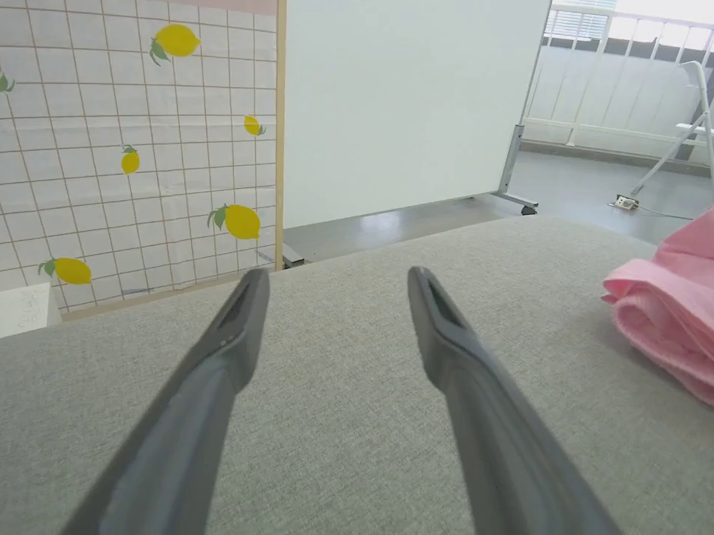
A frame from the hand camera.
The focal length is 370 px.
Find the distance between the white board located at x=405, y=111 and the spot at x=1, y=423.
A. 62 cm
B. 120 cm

B

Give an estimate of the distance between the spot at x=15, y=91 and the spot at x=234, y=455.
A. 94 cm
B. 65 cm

B

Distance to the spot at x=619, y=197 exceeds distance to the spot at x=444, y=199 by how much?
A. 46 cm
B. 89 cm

A

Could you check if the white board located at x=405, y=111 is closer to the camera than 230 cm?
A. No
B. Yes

B

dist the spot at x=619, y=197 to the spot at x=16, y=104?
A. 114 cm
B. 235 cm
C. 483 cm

B

